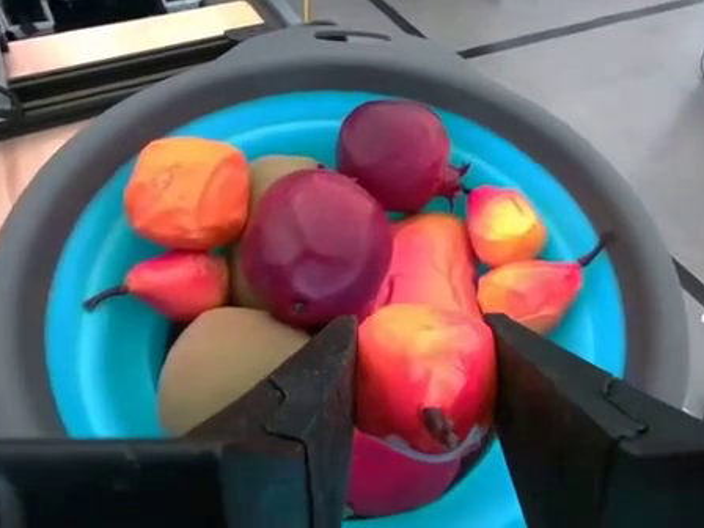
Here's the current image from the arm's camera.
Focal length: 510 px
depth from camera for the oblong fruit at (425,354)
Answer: About 8.8 centimeters.
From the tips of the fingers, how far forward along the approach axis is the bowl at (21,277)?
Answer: About 3.1 centimeters.
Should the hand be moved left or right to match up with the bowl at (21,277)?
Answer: Left.
